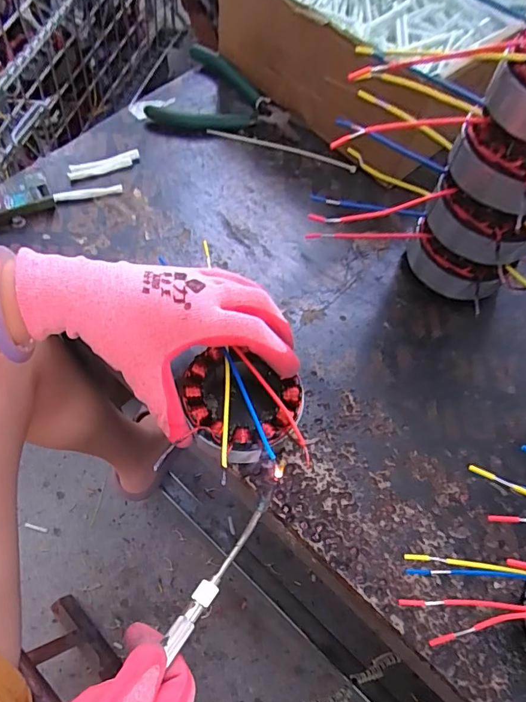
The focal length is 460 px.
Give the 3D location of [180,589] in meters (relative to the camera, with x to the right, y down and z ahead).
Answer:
(-0.152, 0.444, 0.753)

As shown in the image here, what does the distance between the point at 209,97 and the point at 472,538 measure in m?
0.487

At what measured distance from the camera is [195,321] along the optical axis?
29.9 centimetres

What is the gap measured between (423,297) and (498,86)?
14.3cm

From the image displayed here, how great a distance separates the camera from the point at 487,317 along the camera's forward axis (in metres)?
0.440

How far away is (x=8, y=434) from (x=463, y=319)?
1.289 feet

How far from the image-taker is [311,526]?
0.314 metres

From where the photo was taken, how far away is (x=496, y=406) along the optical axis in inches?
15.43

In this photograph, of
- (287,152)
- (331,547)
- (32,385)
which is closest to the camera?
(331,547)

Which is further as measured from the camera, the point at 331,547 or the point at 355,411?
the point at 355,411

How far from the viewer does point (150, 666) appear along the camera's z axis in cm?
20.0

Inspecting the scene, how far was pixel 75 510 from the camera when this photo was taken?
2.693ft

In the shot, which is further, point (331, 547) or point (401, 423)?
point (401, 423)

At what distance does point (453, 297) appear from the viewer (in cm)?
43.8

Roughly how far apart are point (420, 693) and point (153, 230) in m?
0.821

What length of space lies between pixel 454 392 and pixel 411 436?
0.055 metres

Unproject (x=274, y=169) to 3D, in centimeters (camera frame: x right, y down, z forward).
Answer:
(0.6, -15.3, 51.3)

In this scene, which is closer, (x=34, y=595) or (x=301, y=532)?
(x=301, y=532)

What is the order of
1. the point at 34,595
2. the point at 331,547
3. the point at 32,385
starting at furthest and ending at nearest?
the point at 34,595 > the point at 32,385 > the point at 331,547

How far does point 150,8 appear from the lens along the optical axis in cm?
134.1

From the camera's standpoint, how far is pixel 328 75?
50.0cm

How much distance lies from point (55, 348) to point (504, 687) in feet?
1.403

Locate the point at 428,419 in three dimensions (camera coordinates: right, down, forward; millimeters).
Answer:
(129, 63, 378)
